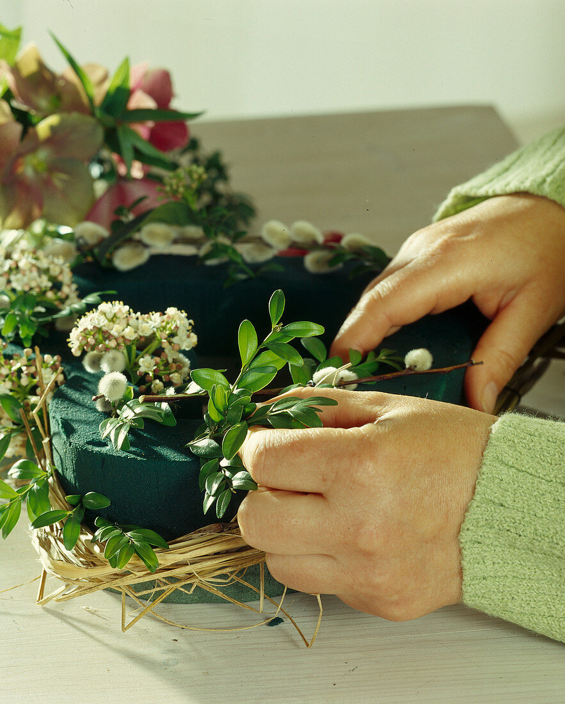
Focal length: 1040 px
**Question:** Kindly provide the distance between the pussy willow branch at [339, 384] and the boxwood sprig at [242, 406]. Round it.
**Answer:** 5 cm

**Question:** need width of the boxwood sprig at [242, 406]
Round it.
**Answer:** 5 cm

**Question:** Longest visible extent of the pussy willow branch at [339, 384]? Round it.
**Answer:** 14 cm

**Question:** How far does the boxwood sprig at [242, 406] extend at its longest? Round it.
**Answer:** 9 cm

